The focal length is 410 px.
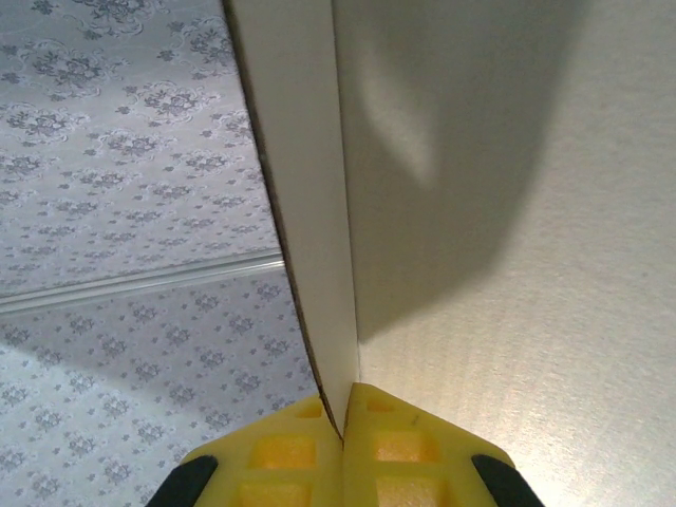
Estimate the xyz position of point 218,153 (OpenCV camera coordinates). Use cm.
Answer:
(-14.8, -12.3, 50.3)

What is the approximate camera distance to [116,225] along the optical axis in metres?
0.63

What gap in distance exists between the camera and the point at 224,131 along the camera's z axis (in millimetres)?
465

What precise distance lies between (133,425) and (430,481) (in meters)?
0.89

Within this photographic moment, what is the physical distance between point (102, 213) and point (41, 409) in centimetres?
48.1

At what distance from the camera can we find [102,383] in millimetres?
809

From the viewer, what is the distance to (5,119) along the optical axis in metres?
0.39

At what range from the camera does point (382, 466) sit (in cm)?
6.1

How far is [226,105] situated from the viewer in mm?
424

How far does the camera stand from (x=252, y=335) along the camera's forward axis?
2.748 feet

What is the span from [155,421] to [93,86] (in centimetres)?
64.8

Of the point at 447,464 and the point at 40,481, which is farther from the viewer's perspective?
the point at 40,481

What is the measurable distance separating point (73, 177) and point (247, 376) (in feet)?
1.58

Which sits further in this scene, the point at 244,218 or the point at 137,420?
the point at 137,420

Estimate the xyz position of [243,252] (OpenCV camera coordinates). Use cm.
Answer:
(-19.8, -0.2, 85.0)

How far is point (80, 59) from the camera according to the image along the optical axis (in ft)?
1.11

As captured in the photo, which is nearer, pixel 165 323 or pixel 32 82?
pixel 32 82
